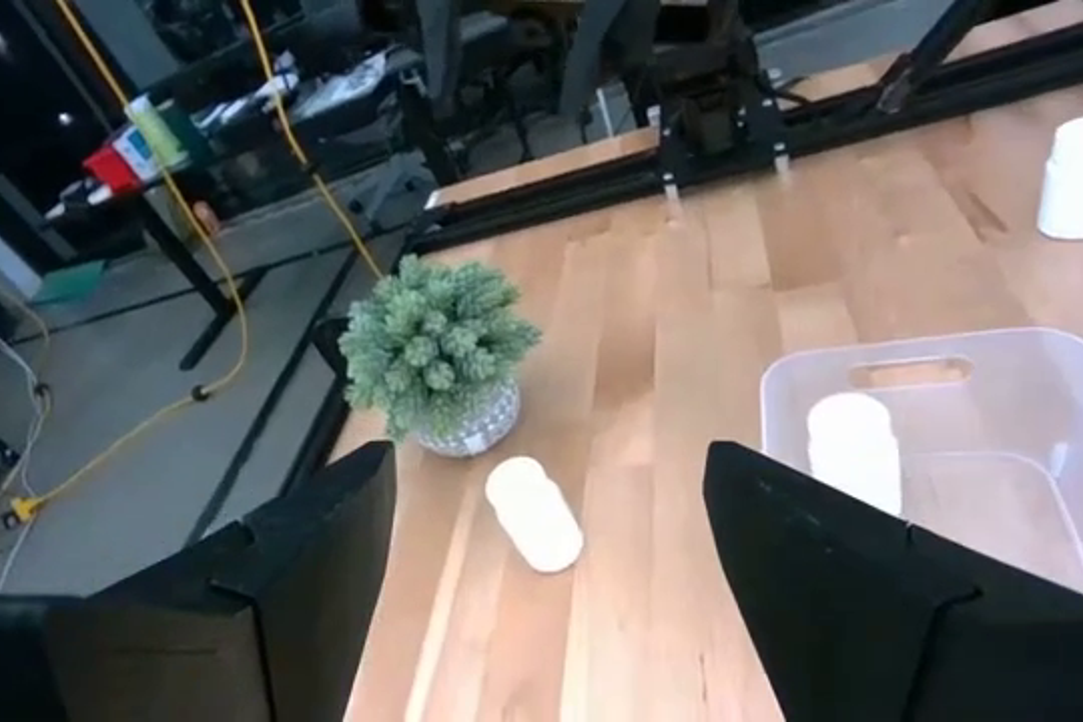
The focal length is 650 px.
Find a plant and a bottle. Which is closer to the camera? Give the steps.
Plant: at (434, 341), depth ≈ 45.3 cm
Bottle: at (524, 494), depth ≈ 38.1 cm
Depths: 38.1 < 45.3
Closer: bottle
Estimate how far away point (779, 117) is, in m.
0.663
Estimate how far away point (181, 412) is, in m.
2.887
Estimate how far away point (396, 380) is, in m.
0.451
